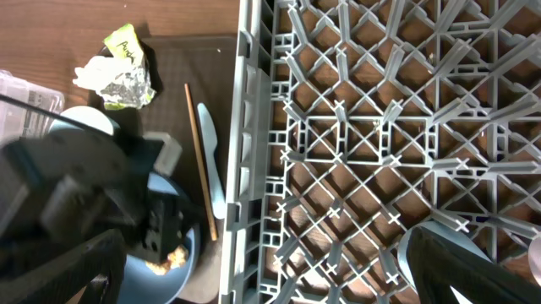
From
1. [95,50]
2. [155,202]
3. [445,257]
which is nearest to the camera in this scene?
[445,257]

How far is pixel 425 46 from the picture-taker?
324 mm

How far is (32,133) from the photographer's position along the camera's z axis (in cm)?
46.1

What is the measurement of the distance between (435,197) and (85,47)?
616 millimetres

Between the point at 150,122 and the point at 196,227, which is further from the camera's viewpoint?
the point at 150,122

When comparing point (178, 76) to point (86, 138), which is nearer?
point (86, 138)

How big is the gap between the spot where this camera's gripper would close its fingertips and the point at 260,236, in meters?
0.277

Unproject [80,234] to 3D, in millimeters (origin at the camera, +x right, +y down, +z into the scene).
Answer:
(-136, 61, 198)

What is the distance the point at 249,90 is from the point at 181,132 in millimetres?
156

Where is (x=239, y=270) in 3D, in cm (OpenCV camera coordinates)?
(-3.2, 13.7, 31.3)

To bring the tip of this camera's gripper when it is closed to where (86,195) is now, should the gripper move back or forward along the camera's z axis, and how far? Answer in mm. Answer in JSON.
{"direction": "forward", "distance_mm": 82}

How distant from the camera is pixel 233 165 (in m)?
0.291

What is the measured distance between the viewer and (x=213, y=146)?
401 millimetres

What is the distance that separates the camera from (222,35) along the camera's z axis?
0.417 metres

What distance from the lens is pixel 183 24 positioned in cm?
44.3

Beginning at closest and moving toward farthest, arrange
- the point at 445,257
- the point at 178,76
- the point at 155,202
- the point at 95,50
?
the point at 445,257
the point at 155,202
the point at 178,76
the point at 95,50

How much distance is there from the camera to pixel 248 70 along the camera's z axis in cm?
31.6

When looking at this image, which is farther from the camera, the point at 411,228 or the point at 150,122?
the point at 150,122

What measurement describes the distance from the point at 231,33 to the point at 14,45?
50.3cm

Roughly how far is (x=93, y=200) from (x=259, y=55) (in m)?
0.245

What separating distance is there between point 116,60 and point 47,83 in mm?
195

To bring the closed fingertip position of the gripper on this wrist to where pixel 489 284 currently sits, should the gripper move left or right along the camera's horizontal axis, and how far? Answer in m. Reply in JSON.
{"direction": "right", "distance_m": 0.047}

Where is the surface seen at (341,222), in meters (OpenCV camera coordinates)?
(0.092, 0.090, 0.343)

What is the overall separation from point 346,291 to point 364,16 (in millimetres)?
341

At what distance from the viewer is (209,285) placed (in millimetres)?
390

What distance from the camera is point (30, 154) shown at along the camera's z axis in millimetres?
162

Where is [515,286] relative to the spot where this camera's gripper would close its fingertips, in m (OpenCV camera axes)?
(0.051, -0.007, -0.039)
